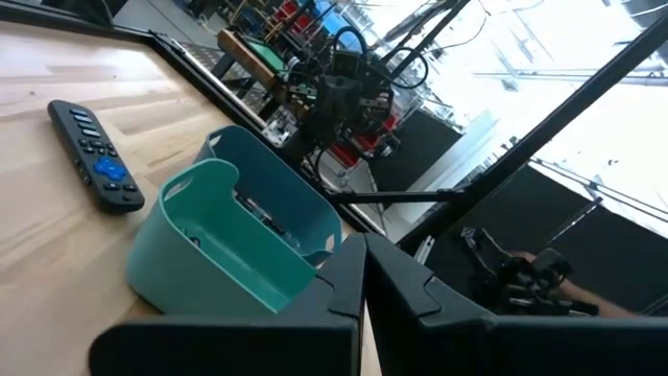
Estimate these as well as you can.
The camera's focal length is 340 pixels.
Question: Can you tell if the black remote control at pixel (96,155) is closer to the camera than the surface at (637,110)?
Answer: Yes

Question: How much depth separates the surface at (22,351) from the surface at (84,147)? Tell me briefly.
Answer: 0.12 meters behind.

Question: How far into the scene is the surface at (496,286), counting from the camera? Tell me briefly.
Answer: Maybe 0.87 meters.

